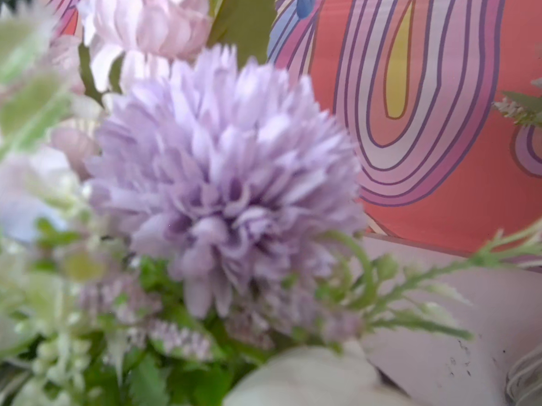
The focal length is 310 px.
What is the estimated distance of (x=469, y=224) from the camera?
21.62 inches

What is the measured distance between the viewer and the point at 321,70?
19.62 inches

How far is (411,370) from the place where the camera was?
1.253ft

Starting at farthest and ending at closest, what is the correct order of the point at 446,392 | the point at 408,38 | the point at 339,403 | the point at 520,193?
the point at 520,193 > the point at 408,38 > the point at 446,392 > the point at 339,403

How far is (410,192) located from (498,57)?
0.190m

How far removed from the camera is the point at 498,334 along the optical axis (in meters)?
0.431

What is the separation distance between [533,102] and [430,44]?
220mm

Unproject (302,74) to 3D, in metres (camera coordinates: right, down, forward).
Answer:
(0.043, -0.189, 0.507)

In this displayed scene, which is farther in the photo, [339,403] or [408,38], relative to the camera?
[408,38]

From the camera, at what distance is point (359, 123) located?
522 mm

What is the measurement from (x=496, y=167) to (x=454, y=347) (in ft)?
0.784

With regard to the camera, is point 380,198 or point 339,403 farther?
point 380,198

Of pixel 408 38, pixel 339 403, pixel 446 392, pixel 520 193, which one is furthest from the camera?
pixel 520 193

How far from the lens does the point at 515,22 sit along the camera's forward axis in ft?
1.407

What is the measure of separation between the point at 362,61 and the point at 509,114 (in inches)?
9.40

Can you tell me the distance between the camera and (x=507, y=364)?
15.86 inches

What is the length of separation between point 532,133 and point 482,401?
1.012ft

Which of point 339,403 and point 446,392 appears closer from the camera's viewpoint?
point 339,403

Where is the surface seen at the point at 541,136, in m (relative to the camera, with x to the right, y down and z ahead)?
(0.322, -0.078, 0.477)

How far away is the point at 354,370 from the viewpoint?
0.247 feet

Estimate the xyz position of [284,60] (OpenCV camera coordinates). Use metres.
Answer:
(0.015, -0.212, 0.504)

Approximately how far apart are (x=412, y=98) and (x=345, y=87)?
8.8 centimetres

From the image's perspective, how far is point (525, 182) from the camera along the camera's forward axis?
0.505m
